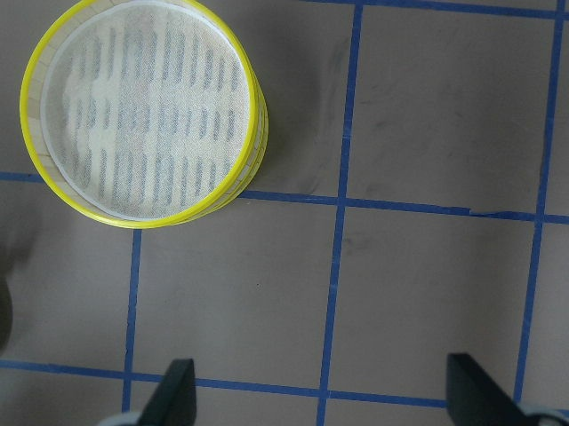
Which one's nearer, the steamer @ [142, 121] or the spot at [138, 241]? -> the steamer @ [142, 121]
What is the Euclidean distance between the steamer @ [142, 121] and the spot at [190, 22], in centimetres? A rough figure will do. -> around 11 centimetres
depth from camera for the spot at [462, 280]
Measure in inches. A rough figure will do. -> around 19 inches
